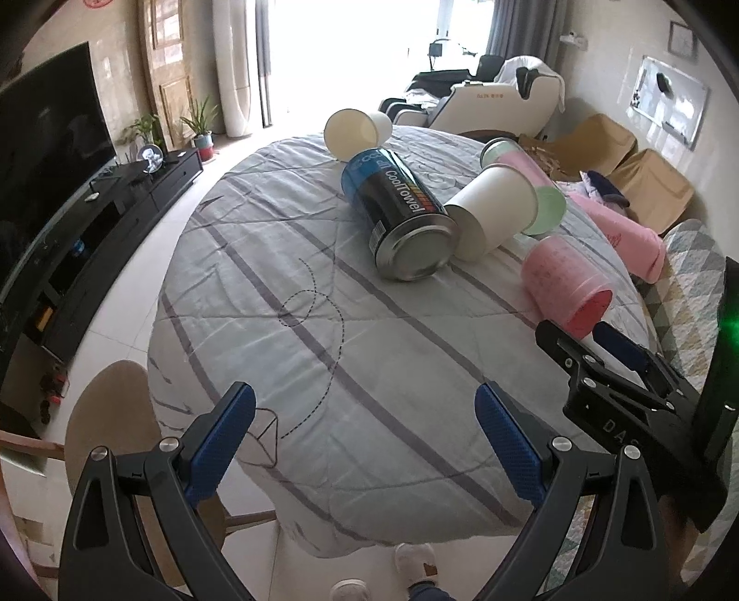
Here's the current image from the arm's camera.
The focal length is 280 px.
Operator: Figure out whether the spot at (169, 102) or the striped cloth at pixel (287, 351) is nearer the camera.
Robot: striped cloth at pixel (287, 351)
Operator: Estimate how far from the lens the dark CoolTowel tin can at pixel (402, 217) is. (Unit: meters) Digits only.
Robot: 0.173
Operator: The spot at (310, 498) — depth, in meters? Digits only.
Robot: 0.128
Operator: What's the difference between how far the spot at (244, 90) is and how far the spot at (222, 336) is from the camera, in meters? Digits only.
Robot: 1.612
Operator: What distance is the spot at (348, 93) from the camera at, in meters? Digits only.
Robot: 2.333
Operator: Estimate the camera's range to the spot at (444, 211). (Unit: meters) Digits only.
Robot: 0.182
